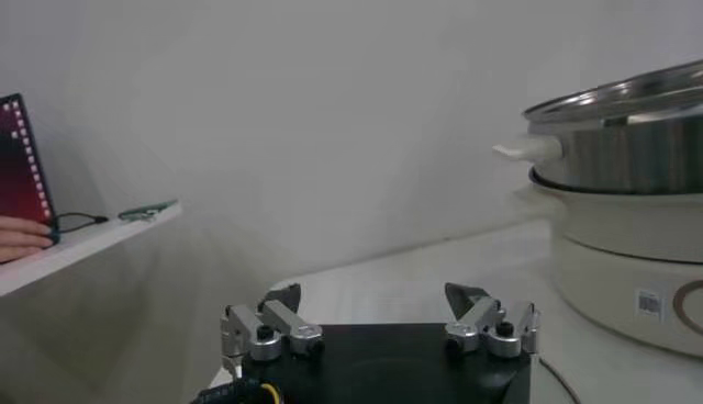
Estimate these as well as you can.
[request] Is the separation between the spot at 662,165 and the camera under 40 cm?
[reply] yes
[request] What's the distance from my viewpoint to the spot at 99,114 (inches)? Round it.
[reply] 27 in
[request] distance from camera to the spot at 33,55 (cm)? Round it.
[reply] 68 cm
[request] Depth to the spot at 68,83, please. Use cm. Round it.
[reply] 69 cm
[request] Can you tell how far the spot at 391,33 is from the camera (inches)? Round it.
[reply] 24 in
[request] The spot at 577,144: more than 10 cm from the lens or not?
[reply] yes
